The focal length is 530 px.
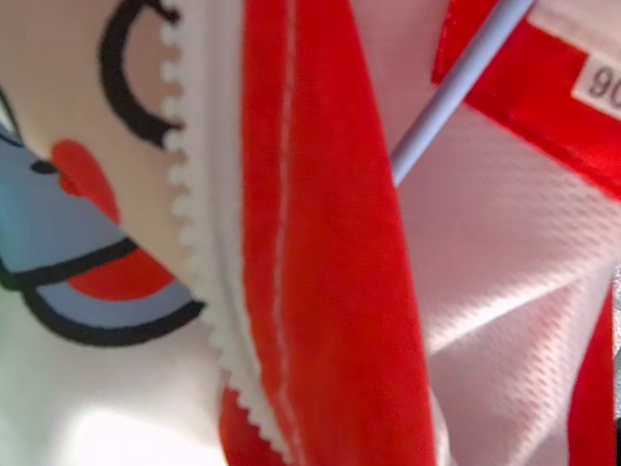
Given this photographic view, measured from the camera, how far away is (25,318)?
4.65 inches

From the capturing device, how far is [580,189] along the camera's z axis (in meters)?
0.078

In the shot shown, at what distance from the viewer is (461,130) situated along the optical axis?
0.083 m

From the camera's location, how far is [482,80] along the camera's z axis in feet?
0.259
